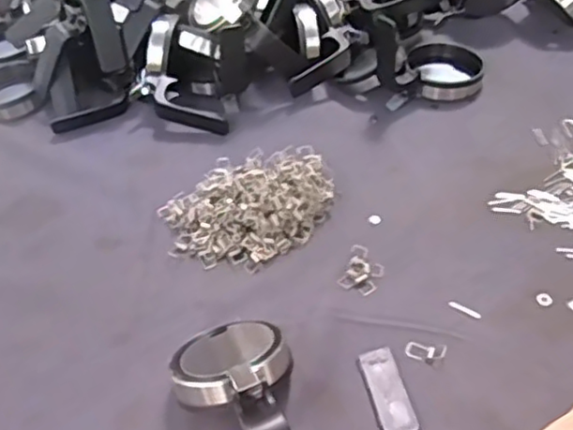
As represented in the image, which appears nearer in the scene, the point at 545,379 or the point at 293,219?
the point at 545,379

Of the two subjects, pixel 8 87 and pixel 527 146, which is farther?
pixel 8 87

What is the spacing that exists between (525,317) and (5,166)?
431 mm

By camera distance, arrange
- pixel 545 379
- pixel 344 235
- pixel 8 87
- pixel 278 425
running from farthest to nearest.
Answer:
pixel 8 87, pixel 344 235, pixel 545 379, pixel 278 425

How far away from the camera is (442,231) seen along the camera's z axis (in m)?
0.490

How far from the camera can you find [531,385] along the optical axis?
1.299 feet

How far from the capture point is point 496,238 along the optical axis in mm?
476

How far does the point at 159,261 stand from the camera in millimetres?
480

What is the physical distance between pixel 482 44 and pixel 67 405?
1.599ft

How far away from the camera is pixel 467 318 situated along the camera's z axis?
0.430 m

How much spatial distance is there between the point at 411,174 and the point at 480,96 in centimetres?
11.3

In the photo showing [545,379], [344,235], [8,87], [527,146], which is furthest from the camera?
[8,87]

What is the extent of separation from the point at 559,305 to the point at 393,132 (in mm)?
204

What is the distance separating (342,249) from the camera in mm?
478

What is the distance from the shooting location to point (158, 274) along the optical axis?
1.547 ft

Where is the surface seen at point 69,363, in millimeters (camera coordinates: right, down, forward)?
(-140, 96, 426)

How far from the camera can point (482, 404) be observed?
0.391m

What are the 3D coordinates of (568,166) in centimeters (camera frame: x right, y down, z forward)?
(21.7, -3.8, 51.6)

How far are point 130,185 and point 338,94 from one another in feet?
0.674

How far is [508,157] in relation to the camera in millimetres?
537

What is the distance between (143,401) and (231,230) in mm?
134

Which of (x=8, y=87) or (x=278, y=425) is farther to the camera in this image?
(x=8, y=87)

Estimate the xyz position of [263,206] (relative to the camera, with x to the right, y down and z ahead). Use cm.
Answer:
(-1.6, -0.6, 47.7)
